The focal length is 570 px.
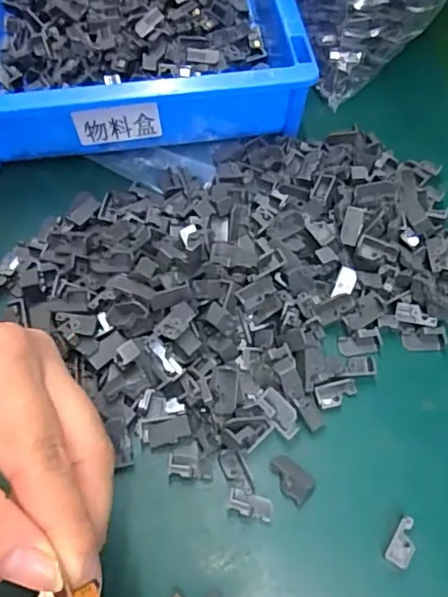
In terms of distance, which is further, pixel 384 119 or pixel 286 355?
pixel 384 119

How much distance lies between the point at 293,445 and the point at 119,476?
0.086 metres

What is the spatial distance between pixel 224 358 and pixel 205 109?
0.146 metres

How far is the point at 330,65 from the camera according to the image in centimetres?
37.6

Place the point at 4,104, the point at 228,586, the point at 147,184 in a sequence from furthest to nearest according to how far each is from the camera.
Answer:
the point at 147,184 > the point at 4,104 > the point at 228,586

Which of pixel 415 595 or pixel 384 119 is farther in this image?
pixel 384 119

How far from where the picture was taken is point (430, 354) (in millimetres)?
312

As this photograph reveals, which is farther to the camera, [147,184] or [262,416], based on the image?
[147,184]

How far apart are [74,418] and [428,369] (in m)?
0.196

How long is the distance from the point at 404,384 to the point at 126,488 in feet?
0.492

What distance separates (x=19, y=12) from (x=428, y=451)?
387mm

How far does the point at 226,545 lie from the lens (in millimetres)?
272

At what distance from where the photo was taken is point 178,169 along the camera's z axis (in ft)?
1.149

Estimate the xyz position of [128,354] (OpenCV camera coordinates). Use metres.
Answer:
(-0.048, 0.026, 0.285)

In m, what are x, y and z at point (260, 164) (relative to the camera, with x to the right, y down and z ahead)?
(0.023, -0.085, 0.348)

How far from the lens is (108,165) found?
14.05 inches

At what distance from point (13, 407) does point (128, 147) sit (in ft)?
0.728

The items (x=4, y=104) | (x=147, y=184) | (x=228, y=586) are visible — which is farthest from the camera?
(x=147, y=184)

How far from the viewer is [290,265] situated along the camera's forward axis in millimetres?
301

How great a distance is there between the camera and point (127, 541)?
0.896 feet

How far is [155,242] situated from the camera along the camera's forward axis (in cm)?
31.7

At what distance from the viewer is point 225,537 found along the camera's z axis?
10.77 inches

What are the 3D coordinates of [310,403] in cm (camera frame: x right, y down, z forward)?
(4.3, 5.1, 29.1)
